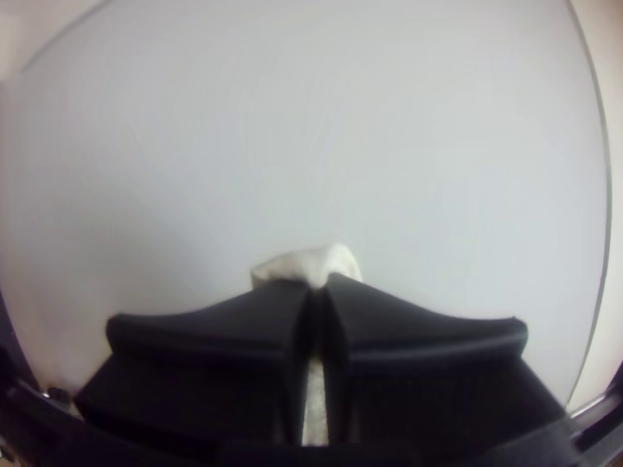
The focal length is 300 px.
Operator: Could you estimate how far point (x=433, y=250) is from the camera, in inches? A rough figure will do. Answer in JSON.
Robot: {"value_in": 20}
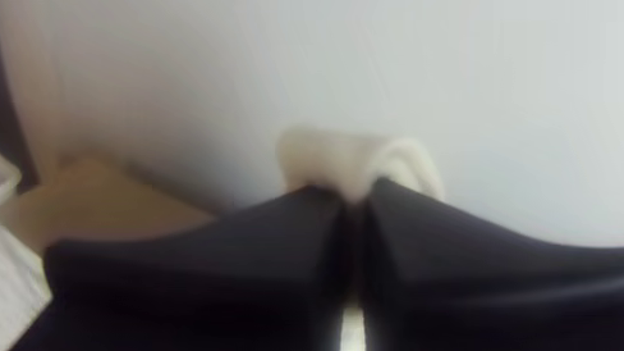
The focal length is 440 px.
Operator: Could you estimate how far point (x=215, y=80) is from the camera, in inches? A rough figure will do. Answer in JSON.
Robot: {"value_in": 28}
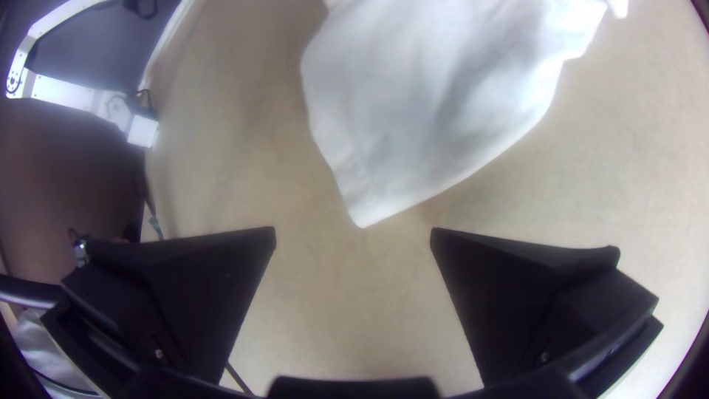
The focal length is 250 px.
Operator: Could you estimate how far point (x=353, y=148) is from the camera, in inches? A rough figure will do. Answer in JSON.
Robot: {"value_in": 6}
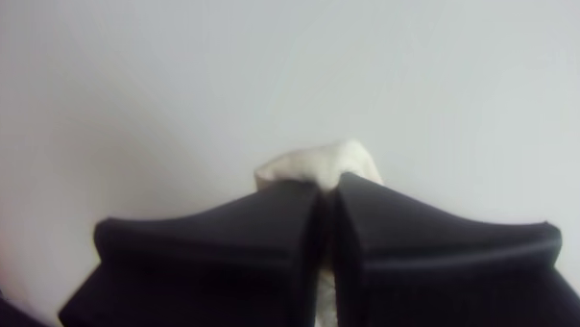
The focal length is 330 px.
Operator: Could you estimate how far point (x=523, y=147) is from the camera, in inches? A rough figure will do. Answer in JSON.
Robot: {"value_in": 16}
